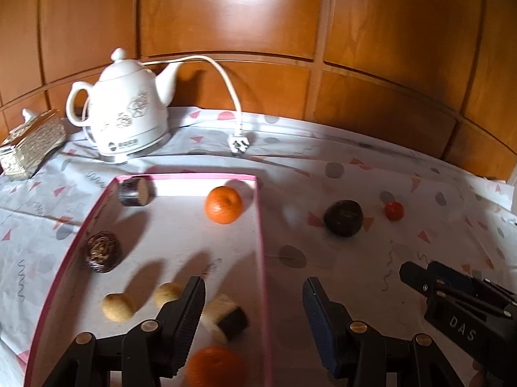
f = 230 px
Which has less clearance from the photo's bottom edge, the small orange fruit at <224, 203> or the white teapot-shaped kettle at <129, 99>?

the small orange fruit

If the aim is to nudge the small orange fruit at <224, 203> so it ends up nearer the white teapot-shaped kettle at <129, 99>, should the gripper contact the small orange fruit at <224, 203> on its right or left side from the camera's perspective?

right

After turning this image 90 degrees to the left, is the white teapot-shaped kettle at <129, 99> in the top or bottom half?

bottom

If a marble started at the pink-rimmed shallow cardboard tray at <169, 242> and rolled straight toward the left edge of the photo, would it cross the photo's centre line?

no

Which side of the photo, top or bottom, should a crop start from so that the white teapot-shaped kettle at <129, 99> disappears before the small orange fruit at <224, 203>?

top

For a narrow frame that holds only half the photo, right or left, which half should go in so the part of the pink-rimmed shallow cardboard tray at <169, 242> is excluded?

right

